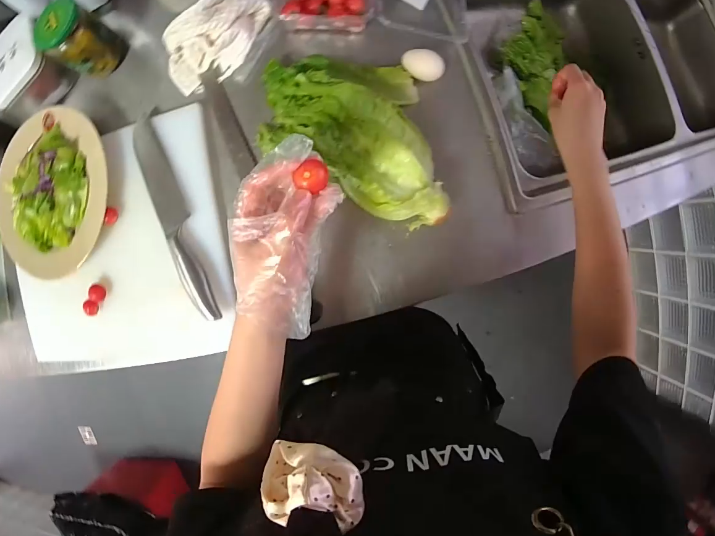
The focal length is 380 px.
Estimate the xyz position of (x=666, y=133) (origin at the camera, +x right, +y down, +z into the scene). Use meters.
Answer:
(0.574, -0.216, 0.490)

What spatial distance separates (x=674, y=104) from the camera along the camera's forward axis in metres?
0.46

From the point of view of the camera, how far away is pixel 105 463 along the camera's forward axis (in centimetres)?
134.9

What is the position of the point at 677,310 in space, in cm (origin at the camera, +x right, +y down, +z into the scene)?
(118.7, 20.6, 103.1)

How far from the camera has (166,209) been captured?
42.7 cm

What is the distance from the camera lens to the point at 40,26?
0.30 metres

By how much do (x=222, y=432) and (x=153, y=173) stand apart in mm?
324

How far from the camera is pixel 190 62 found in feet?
1.40

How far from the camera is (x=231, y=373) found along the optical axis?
32.0 centimetres

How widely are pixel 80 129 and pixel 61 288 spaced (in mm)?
234

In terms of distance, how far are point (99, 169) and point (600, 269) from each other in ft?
2.00

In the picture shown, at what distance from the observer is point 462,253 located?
1.586 feet

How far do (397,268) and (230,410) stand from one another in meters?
0.26

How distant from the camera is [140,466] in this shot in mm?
1299

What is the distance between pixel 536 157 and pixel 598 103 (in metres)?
0.29

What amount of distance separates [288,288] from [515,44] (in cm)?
62.1

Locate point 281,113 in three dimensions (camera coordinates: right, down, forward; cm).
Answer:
(-8.1, -16.5, 38.0)

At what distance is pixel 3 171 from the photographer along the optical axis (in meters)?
0.39
